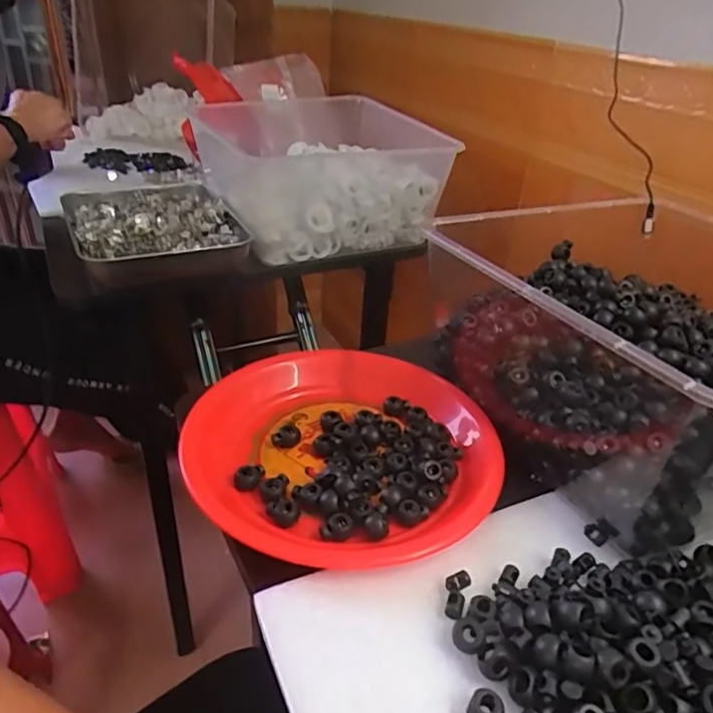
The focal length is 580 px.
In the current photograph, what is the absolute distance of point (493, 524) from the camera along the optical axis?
0.393m

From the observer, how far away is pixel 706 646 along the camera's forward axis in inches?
12.13

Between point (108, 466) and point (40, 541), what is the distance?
340mm

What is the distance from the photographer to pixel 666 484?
380 mm

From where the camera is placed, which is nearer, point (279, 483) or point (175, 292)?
point (279, 483)

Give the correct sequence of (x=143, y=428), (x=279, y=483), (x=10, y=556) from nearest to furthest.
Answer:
(x=279, y=483)
(x=10, y=556)
(x=143, y=428)

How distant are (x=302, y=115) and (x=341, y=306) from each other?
111.7 cm

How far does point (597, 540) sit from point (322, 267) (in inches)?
20.02

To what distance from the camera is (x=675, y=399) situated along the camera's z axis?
1.296 feet

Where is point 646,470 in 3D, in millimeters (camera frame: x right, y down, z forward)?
(188, 74, 377)

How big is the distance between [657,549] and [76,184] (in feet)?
3.291

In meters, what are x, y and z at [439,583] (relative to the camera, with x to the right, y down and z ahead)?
(0.049, 0.135, 0.348)

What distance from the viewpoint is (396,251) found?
810mm

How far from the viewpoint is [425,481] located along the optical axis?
416mm

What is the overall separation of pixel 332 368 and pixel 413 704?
0.292 metres

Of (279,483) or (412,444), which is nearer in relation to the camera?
(279,483)

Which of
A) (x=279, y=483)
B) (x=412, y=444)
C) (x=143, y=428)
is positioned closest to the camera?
(x=279, y=483)

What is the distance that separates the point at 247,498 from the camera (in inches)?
16.21

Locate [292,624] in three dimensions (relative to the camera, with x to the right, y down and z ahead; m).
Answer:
(-0.035, 0.148, 0.323)

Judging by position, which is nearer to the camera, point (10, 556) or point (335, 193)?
point (335, 193)

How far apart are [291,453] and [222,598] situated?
0.831 metres

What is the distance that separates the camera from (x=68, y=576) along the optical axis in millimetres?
1193

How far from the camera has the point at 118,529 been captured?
128.5cm
